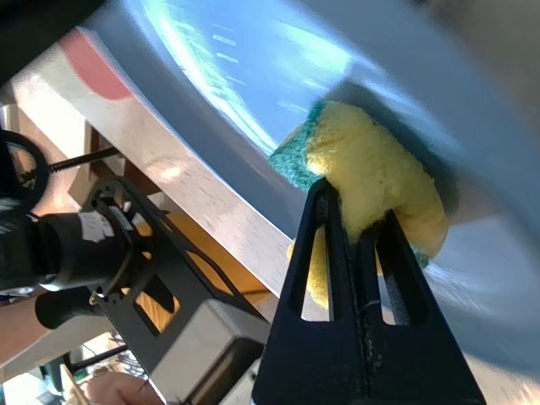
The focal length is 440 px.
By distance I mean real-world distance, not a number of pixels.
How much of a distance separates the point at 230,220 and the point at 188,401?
21.8 centimetres

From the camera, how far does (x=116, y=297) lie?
543 millimetres

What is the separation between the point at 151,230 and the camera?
20.71 inches

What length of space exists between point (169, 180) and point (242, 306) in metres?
0.15

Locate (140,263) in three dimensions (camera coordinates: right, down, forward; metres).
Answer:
(-0.153, 0.072, 0.531)

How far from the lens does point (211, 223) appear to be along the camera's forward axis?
0.42 m

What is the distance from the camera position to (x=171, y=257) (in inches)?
19.96

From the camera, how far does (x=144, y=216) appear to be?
1.739 feet

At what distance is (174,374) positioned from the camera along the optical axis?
49.0cm

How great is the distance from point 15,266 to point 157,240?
145 millimetres

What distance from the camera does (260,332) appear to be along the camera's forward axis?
459mm

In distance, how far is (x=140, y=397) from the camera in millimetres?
1759

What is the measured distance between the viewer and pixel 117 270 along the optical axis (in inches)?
20.47

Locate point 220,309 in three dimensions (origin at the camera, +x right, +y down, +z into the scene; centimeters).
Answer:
(-5.2, 11.3, 46.9)

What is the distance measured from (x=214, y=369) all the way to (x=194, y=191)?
7.42 inches

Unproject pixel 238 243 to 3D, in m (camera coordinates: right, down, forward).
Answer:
(-0.027, 0.037, 0.402)
